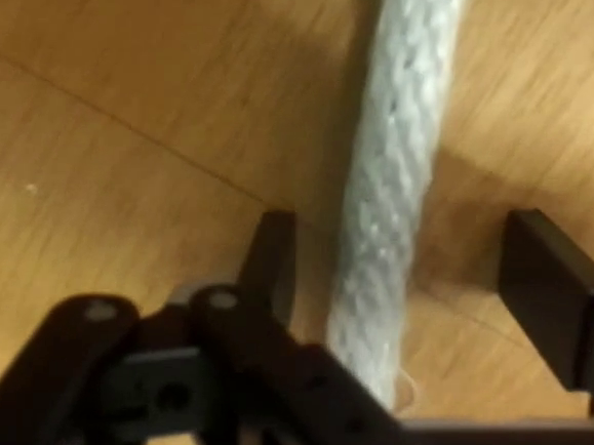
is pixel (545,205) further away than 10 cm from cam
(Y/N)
Y
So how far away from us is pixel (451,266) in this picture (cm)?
17.1 cm
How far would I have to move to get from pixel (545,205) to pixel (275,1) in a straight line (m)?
0.074 m
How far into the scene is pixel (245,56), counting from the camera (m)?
0.152 m
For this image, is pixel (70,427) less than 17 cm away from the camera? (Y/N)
Y
